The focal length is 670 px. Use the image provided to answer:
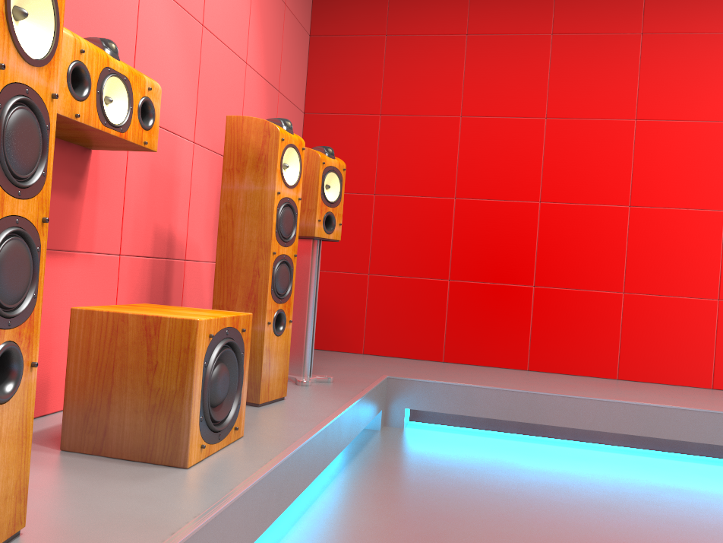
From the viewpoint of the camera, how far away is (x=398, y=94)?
419cm

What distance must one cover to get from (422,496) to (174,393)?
1077 mm

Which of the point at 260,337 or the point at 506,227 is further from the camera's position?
the point at 506,227

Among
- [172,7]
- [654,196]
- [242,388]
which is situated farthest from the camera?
[654,196]

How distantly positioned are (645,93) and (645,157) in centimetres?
36

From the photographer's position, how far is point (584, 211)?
156 inches

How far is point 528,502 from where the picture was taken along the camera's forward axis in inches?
92.6

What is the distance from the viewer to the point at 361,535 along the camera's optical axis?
1931 mm

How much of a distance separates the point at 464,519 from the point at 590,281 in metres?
2.20

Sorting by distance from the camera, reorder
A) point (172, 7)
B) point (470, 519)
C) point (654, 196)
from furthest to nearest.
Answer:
point (654, 196) > point (172, 7) > point (470, 519)

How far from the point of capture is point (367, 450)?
2873mm

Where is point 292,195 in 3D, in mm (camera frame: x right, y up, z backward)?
(-256, 281, -2502)

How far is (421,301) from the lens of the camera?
13.6ft

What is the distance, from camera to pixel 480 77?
409 centimetres

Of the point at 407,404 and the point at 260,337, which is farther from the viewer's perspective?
the point at 407,404

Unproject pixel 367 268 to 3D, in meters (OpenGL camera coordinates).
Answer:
(0.04, 0.02, -4.21)

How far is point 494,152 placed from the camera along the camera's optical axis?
4.07 meters

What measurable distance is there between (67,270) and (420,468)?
1.50 meters

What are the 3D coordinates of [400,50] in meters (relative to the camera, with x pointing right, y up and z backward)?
(0.24, 1.37, -4.20)

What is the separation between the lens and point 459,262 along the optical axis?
4098mm

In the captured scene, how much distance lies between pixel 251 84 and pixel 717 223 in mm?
2673

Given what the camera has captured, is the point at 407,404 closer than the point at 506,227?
Yes

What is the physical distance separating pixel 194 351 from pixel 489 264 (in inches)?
107
